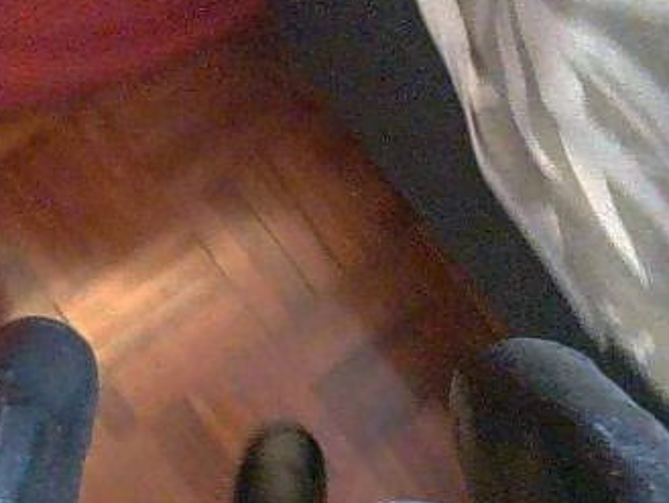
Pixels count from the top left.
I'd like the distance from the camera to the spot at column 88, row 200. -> 63.6 cm
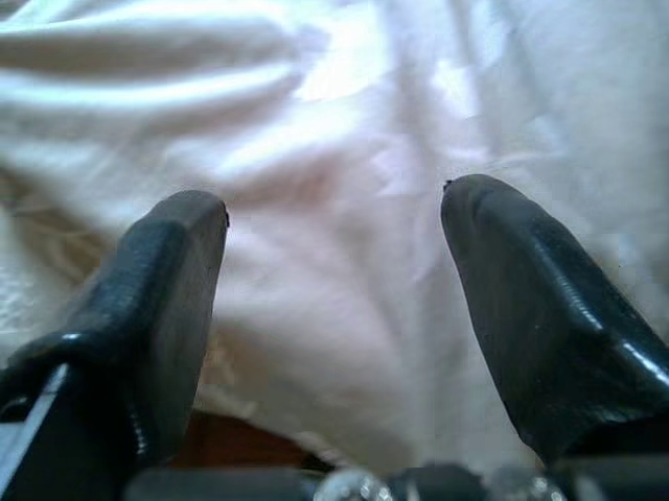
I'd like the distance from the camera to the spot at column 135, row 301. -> 5.6 cm
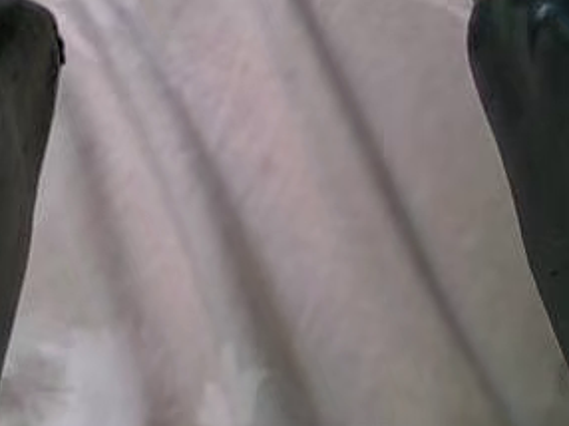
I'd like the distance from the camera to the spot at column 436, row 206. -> 28.0 cm
